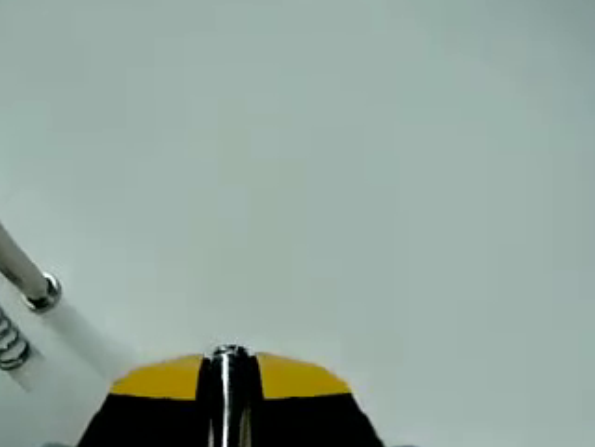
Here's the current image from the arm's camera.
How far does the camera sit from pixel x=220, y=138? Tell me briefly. 7.3 inches from the camera.
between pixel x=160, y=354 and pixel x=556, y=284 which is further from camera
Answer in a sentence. The farther one is pixel x=556, y=284.
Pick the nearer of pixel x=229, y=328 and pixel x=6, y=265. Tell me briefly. Pixel x=6, y=265, by the look of it.
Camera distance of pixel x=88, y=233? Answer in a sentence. Pixel x=88, y=233 sits about 5.8 inches away.
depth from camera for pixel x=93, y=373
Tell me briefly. Somewhere near 4.6 inches.
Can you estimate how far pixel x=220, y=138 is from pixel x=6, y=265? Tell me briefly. Roughly 4.6 inches in a straight line.
